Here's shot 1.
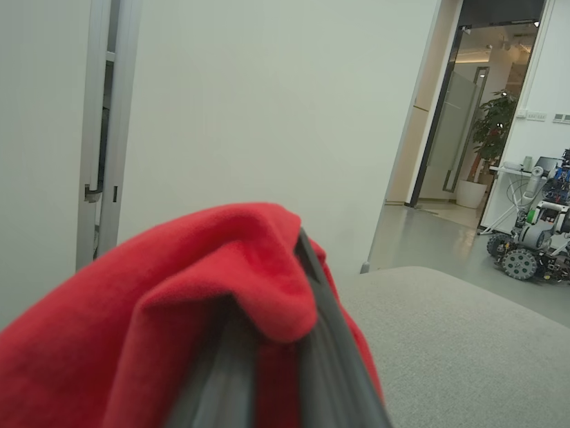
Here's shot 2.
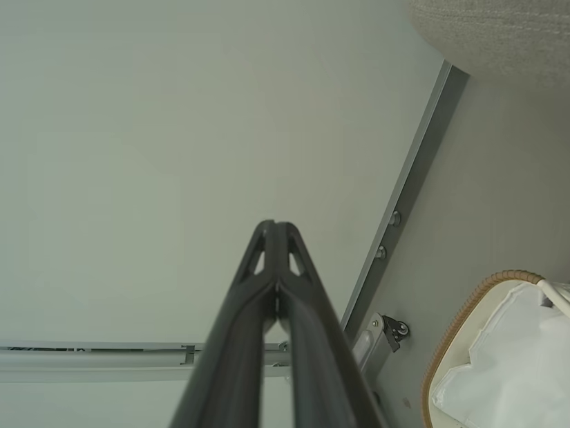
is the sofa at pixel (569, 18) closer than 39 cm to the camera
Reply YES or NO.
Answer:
YES
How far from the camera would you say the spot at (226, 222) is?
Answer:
71.3 cm
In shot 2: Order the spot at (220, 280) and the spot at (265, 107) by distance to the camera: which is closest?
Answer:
The spot at (265, 107)
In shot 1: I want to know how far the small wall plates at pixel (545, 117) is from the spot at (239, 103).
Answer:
323.8 cm
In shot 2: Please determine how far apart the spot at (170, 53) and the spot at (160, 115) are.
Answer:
10.4 cm
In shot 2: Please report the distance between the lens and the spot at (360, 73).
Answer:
59.8 cm
